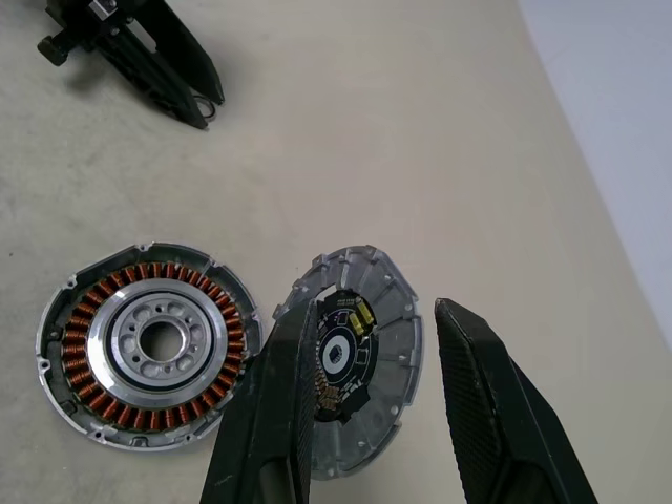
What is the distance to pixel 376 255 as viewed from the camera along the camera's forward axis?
0.398 feet

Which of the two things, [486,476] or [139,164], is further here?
[139,164]

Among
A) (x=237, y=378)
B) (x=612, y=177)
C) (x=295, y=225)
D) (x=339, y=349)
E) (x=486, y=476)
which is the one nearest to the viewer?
(x=486, y=476)

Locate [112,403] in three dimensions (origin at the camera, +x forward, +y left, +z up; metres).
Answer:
(0.162, 0.088, -0.061)

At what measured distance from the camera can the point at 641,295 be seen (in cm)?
47.0

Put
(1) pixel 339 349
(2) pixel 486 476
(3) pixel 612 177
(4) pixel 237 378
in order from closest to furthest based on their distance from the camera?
(2) pixel 486 476
(1) pixel 339 349
(4) pixel 237 378
(3) pixel 612 177

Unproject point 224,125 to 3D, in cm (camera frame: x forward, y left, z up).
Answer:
(26.7, 7.2, 8.0)

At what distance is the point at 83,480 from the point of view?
0.524 ft

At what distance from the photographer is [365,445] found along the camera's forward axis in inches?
4.61

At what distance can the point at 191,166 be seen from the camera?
24.4 centimetres

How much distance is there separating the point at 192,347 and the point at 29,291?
0.242 ft

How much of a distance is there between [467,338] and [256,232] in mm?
178

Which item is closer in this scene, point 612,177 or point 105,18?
point 105,18

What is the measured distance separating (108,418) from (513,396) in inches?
6.12

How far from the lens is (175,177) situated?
23.7 cm

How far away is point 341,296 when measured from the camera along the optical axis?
130 millimetres

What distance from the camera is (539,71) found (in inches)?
23.92

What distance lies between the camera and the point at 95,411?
15.9 cm

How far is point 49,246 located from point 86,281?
0.03m

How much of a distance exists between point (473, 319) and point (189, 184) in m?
0.19

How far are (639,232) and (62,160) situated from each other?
23.31 inches

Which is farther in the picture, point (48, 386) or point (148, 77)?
point (148, 77)

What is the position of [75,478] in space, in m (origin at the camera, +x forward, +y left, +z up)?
(0.158, 0.101, -0.089)
